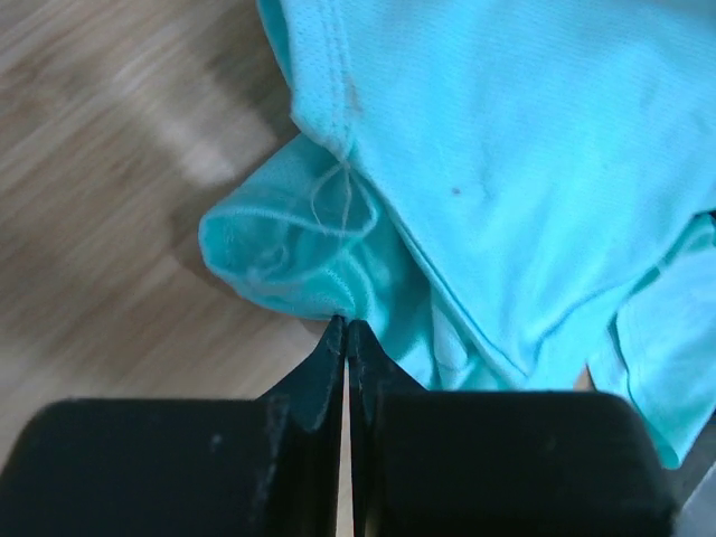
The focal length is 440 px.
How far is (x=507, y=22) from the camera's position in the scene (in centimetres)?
14.3

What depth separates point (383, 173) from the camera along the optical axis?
133mm

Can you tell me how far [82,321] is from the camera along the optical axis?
0.403ft

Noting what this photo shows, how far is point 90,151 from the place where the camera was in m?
0.112

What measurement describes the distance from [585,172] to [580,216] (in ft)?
0.057

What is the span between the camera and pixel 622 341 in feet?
0.875

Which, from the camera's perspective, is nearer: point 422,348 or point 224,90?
point 224,90

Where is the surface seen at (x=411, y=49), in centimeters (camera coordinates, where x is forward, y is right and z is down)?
(12.8, 1.5, -6.5)

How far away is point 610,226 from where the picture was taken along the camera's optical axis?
18.6 centimetres

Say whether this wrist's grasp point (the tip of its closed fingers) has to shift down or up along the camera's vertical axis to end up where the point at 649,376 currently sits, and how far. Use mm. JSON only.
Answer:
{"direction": "down", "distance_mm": 53}

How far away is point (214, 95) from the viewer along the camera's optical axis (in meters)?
0.122

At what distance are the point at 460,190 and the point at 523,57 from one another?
50 mm

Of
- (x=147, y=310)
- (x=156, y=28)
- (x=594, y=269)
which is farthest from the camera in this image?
(x=594, y=269)

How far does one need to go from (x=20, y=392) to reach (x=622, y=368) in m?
0.313

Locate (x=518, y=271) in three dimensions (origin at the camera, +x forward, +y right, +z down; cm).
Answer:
(16.9, 6.1, 0.0)

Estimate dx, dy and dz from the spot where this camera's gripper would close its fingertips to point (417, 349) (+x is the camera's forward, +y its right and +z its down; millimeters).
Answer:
(11, 25, 10)

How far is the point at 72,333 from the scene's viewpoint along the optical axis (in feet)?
0.402

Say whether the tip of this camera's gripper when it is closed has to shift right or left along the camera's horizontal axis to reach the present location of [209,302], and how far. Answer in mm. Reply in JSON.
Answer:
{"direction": "left", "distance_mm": 44}

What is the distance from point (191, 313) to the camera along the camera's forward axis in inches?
5.46

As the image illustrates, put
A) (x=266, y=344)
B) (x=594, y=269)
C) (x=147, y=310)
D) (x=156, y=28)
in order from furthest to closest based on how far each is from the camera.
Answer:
(x=594, y=269) → (x=266, y=344) → (x=147, y=310) → (x=156, y=28)

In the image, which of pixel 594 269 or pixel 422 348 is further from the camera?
pixel 594 269

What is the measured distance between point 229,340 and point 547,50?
14.8cm

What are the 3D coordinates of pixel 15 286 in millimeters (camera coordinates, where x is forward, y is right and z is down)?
(112, -89, 4)

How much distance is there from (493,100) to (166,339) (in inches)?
5.23

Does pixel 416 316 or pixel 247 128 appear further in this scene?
pixel 416 316

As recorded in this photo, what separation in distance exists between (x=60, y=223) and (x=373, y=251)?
0.090m

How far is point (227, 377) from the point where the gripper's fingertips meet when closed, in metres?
0.046
